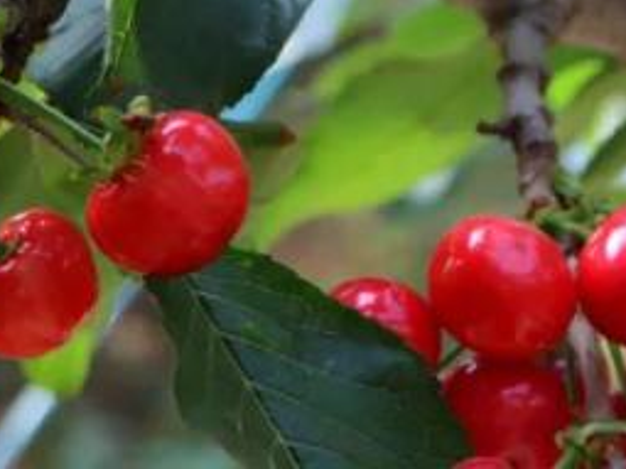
**Question:** Is it the case that the red cherry near (173,197) lies farther from the camera than the spot at pixel (543,18)? (yes/no)
**Answer:** No

**Question:** Say how far the spot at pixel (543,18) is from the red cherry near (173,197).
**Answer:** 13.2 cm

**Question:** Camera distance of the spot at pixel (568,271)?
**Answer:** 45.0 cm

**Question:** Is the spot at pixel (229,45) less than 64 cm from the camera? (yes/no)
**Answer:** Yes

**Question:** depth of the spot at pixel (180,11)
**Answer:** 43.6 cm

**Question:** What is the distance between the spot at pixel (568,271) and the spot at pixel (180,11), measured point to point?
**Answer:** 6.5 cm

